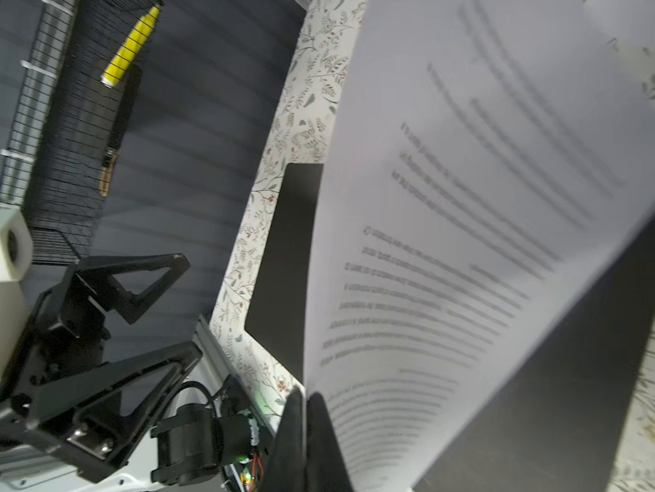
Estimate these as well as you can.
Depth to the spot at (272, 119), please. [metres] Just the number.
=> 0.693
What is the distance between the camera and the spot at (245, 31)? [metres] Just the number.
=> 0.600
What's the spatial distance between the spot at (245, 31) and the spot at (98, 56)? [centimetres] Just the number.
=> 27.5
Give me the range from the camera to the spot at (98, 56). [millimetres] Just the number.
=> 457
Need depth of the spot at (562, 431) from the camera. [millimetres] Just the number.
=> 246
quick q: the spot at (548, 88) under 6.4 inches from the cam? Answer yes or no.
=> yes
